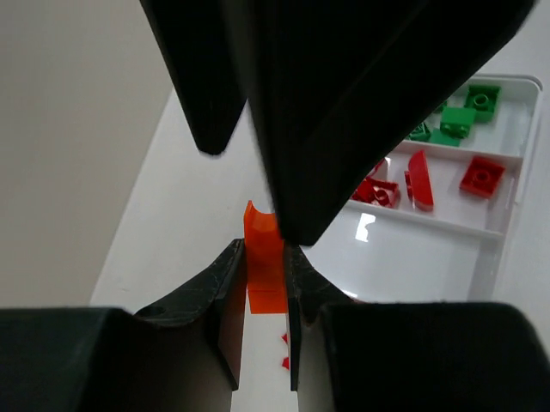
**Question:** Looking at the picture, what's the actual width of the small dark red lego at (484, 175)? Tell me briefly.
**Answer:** 3.3cm or so.

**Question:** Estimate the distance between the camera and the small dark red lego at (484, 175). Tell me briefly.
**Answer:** It's about 34.9cm away.

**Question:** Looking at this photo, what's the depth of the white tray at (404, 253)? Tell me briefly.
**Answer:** It's 37.7cm away.

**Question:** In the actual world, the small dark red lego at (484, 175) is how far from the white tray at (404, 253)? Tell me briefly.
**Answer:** It's about 11.6cm.

